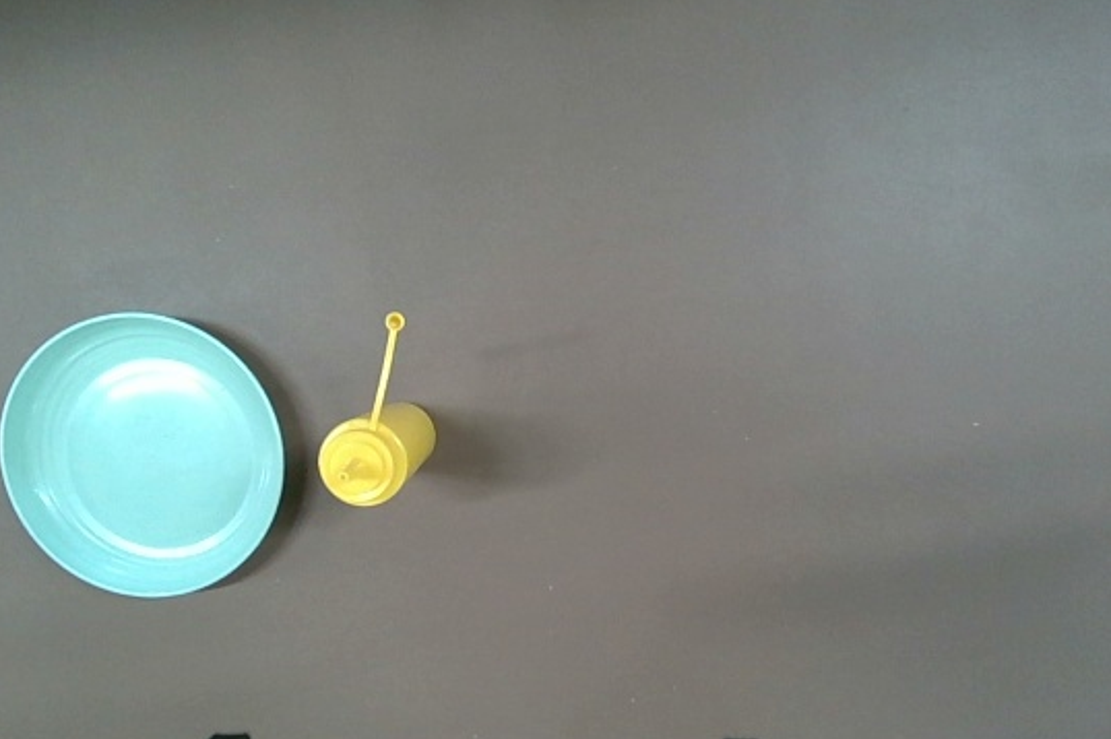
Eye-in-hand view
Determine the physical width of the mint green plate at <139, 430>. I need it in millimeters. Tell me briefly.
Something like 195 millimeters.
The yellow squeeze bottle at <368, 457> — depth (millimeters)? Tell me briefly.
Roughly 418 millimeters from the viewpoint.
